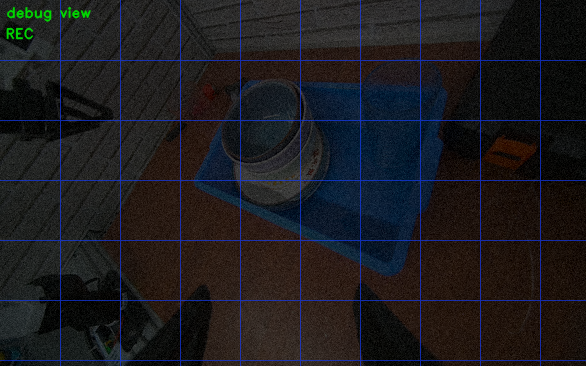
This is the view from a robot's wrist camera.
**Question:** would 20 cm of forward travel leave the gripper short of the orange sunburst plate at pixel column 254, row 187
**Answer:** yes

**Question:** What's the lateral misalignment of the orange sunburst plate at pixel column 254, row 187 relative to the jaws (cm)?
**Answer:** 5.0 cm to the left

